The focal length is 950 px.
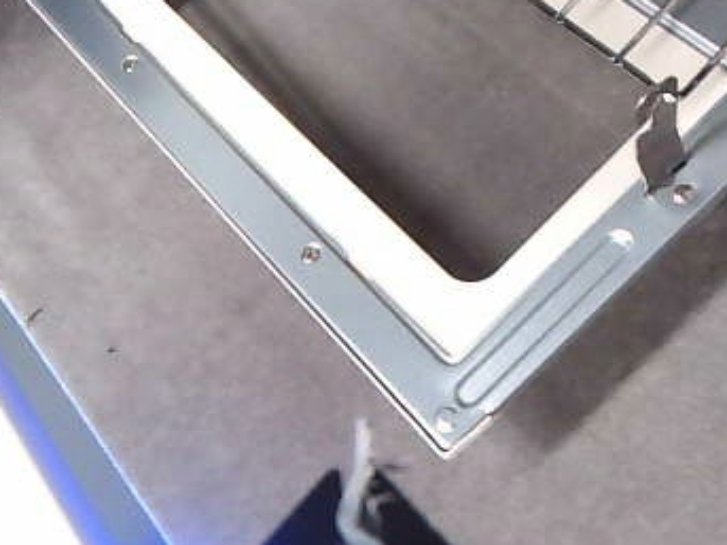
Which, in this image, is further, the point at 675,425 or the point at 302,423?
the point at 302,423

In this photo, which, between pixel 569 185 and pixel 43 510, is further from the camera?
pixel 43 510

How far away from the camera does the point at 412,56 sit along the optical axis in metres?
0.385

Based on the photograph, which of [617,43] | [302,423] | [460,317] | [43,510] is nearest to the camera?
[460,317]

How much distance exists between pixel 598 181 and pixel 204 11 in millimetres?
209

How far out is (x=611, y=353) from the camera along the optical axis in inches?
12.67

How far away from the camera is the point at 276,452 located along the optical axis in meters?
0.354

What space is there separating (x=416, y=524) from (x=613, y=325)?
230 millimetres

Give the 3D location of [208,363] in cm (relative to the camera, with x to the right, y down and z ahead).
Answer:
(-6.1, 3.6, 37.5)

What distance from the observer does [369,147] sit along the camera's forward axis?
37.9 centimetres

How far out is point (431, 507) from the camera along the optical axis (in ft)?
1.074

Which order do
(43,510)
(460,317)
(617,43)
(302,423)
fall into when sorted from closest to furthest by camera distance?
(460,317)
(617,43)
(302,423)
(43,510)

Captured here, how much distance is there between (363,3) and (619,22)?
0.117 meters

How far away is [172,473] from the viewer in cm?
36.5

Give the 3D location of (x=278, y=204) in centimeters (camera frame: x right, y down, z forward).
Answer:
(-3.0, -2.4, 33.3)

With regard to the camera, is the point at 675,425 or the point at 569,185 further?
the point at 569,185

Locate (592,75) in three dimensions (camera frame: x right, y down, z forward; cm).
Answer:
(8.4, -7.2, 35.5)

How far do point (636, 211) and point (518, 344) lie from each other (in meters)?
0.056

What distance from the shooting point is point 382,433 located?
34.2cm

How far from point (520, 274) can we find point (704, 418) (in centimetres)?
7.4

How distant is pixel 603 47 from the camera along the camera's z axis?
0.338 meters

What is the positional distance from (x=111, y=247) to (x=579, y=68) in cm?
20.5

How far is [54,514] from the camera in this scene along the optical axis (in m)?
0.383
